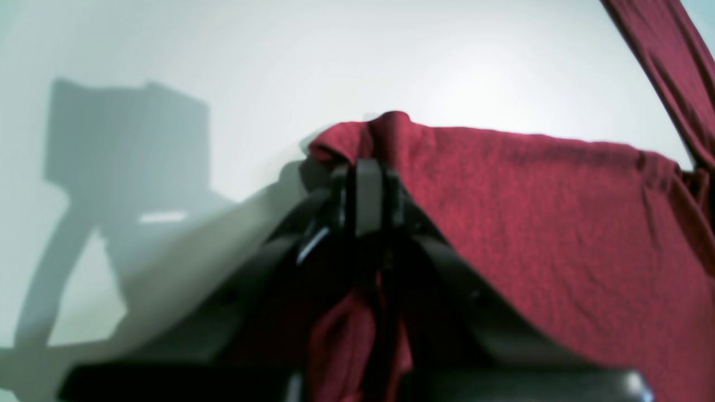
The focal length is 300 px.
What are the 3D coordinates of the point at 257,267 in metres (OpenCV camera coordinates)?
(-0.025, 0.015, 0.071)

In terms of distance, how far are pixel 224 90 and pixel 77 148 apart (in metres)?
0.06

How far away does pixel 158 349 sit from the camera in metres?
0.05

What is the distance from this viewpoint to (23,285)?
10.1 centimetres

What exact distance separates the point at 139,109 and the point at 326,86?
7.9 cm

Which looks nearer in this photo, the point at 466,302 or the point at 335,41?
the point at 466,302

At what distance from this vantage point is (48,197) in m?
0.11

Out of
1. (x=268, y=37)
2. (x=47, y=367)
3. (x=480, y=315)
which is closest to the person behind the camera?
(x=480, y=315)

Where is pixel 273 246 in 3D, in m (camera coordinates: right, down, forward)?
(-0.023, 0.011, 0.079)

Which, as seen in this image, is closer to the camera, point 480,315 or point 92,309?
point 480,315

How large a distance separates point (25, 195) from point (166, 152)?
0.154 ft

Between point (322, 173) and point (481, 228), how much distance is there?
8.7cm

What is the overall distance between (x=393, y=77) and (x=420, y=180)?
5.9 cm

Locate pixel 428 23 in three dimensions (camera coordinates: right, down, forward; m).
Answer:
(0.038, -0.105, 0.176)

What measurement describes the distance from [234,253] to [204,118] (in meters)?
0.06

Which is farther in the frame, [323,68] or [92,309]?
[323,68]

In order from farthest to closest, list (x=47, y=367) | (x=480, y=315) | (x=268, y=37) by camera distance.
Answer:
1. (x=268, y=37)
2. (x=47, y=367)
3. (x=480, y=315)

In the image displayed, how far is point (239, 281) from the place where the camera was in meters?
0.07

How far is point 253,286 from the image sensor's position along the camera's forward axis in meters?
0.07

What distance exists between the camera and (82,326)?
10.5cm

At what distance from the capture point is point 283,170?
13.4 cm

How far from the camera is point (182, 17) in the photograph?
0.13 meters

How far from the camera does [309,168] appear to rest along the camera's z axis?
0.14 metres
